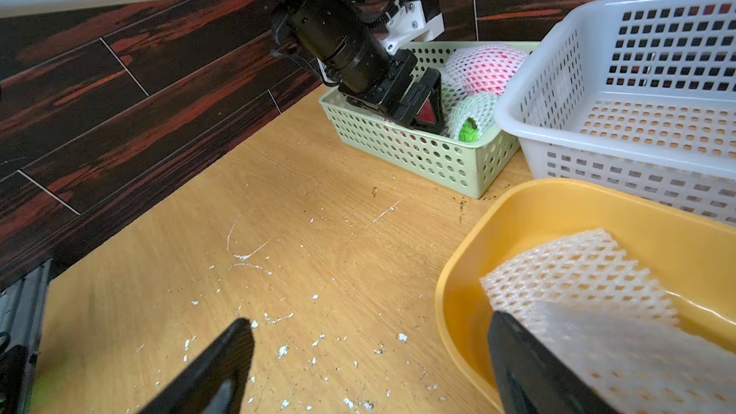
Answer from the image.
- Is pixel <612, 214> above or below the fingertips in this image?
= above
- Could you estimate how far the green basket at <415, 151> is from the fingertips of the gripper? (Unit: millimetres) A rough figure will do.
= 267
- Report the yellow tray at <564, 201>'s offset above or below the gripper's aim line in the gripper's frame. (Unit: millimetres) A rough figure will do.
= 32 down
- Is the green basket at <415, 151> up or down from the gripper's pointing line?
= down
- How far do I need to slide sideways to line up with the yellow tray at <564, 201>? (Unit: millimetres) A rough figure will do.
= 161 to the right
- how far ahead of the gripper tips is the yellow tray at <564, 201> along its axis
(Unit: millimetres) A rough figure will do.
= 130
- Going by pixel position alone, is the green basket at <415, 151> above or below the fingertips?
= above
